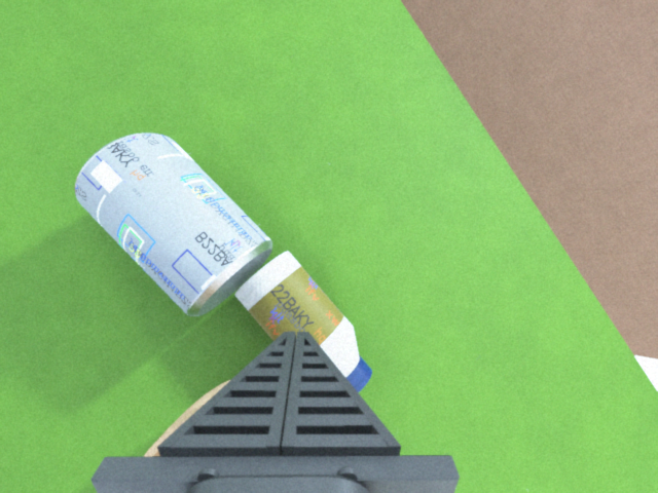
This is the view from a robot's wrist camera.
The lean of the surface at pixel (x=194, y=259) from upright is 82 degrees.
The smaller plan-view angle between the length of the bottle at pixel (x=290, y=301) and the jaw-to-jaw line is 48 degrees.
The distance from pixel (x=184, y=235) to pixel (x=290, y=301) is 7.7 cm.
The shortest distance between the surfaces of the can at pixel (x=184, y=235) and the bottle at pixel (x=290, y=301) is 0.5 cm.
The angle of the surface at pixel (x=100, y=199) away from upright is 55 degrees.
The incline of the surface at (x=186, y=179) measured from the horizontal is 41 degrees.
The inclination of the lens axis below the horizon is 78 degrees.
